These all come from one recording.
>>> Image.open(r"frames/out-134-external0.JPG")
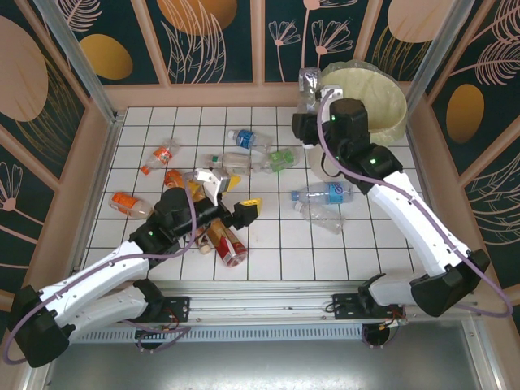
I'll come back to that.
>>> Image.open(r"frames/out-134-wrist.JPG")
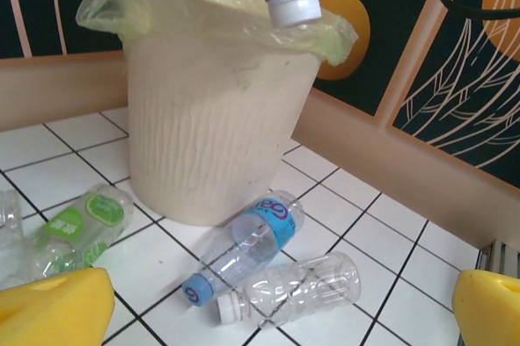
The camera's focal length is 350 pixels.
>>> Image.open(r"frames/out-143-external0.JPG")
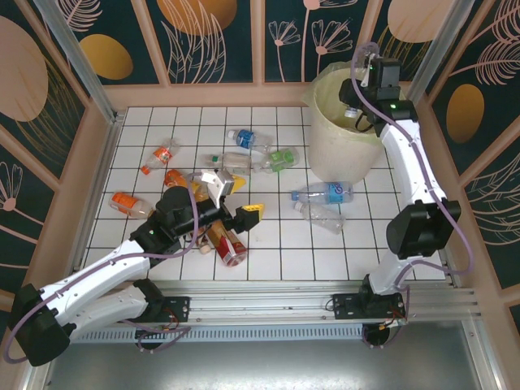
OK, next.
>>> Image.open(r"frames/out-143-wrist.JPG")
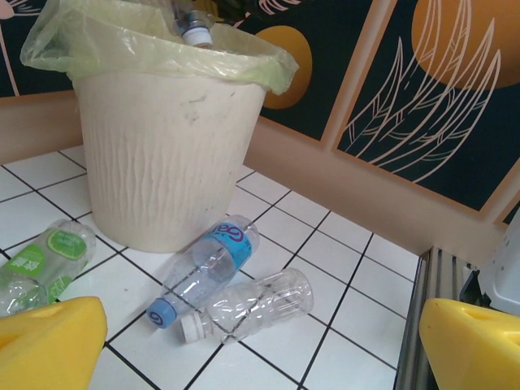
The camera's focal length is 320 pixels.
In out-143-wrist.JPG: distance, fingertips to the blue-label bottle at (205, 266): 33.1 cm
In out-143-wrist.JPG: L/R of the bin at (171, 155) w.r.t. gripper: Left
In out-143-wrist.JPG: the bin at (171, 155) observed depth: 38.1 cm
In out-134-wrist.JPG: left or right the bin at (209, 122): Left
